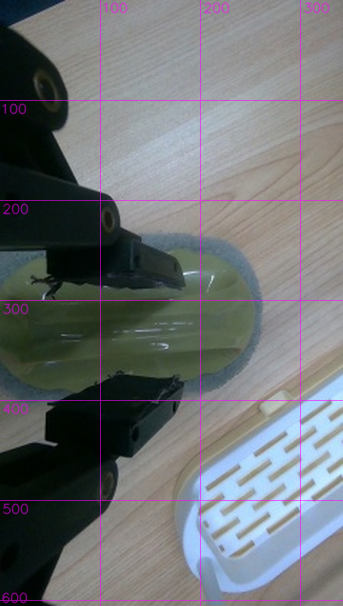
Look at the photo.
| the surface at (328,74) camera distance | 17.8 cm |
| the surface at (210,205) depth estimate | 17.1 cm |
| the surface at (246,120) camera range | 17.2 cm |
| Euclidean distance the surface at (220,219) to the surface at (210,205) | 1.0 cm |
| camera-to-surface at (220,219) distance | 17.3 cm |
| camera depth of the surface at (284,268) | 18.0 cm |
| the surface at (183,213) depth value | 16.9 cm |
